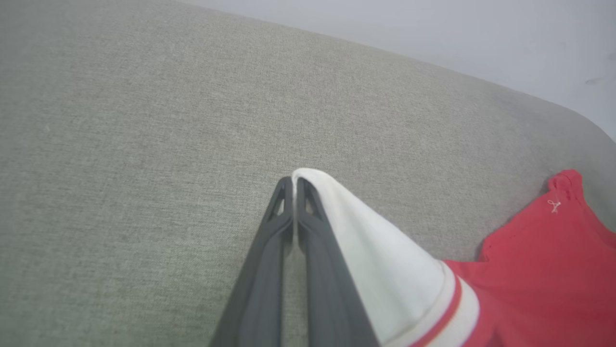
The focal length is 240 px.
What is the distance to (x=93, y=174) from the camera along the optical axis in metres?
0.156

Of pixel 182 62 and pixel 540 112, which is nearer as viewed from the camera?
pixel 182 62

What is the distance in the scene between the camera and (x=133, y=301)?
0.411 ft

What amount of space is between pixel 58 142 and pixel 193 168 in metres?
0.098

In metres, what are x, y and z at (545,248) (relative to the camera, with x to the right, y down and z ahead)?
(0.219, 0.076, 0.205)

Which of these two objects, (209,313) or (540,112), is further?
(540,112)

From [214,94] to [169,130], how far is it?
0.056 meters

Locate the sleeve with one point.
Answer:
(380, 250)

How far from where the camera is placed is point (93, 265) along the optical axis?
0.422 ft

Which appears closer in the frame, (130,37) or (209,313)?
(209,313)

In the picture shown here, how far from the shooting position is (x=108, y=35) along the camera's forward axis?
0.241 m

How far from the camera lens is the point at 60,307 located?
11.5 centimetres

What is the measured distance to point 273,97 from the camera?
0.236 m

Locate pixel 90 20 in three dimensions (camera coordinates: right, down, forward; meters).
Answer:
(-0.244, -0.162, 0.252)

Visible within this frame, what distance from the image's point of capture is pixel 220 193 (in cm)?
16.8

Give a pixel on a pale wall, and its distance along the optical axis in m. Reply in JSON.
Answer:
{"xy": [433, 24], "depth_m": 0.495}

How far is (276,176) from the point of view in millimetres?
186

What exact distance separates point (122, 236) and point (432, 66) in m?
0.438

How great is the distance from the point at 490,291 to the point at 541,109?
0.397m
